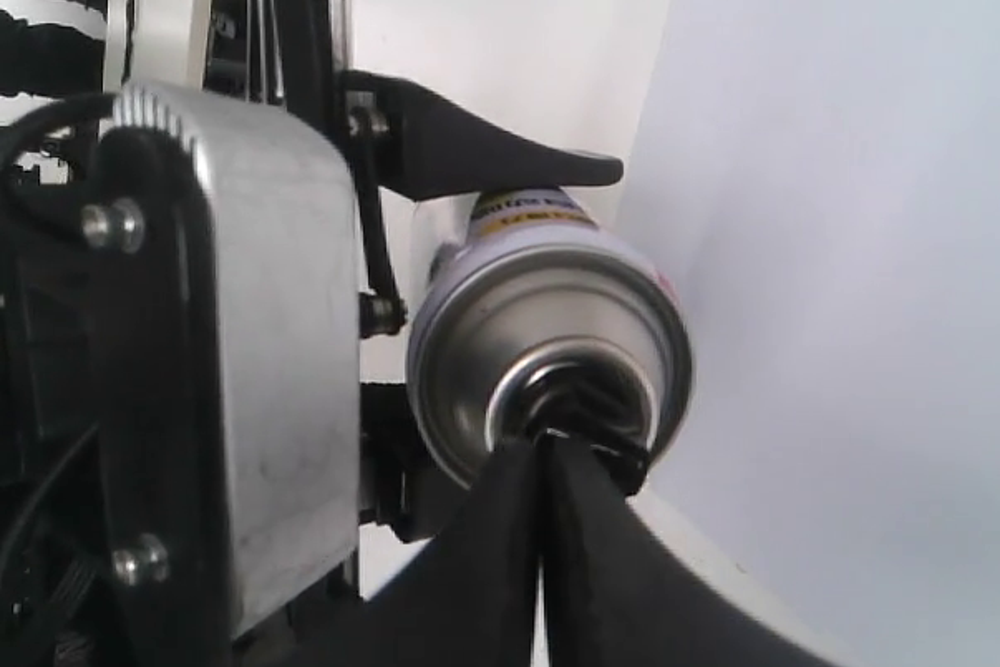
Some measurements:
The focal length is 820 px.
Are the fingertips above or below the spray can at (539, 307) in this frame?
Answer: below
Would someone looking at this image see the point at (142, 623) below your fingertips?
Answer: yes
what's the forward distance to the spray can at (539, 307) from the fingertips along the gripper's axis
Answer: 5.3 cm
